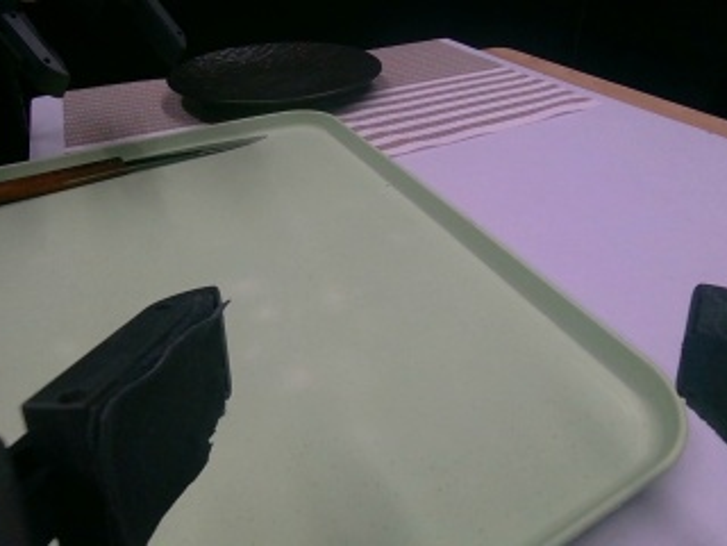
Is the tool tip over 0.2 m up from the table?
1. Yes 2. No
2

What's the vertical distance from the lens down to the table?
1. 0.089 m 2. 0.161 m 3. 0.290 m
2

